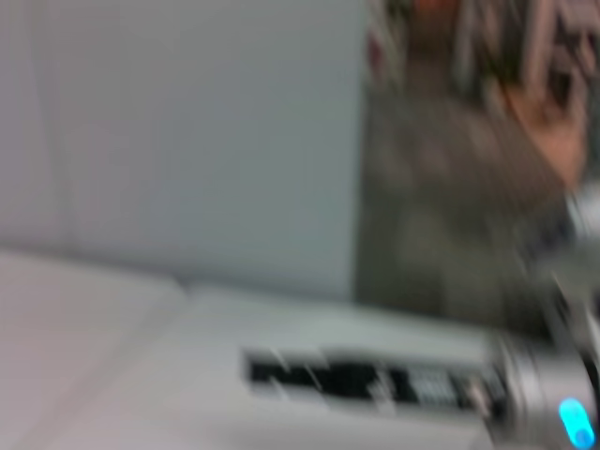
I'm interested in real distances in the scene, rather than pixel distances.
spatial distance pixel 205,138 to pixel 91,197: 18.8 cm
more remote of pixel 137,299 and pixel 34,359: pixel 137,299
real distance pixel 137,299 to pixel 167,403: 23.1 cm
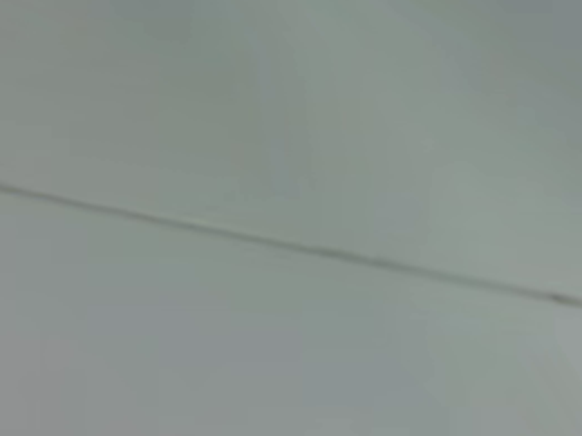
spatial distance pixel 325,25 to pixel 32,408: 43.2 cm
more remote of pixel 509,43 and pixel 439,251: pixel 509,43
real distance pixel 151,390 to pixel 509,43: 59.5 cm
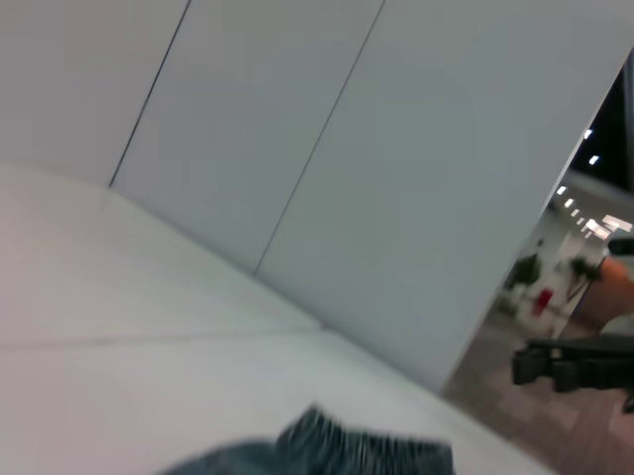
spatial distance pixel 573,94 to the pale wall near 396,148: 26.8 cm
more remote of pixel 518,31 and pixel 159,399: pixel 518,31
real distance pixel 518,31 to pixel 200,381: 70.1 cm
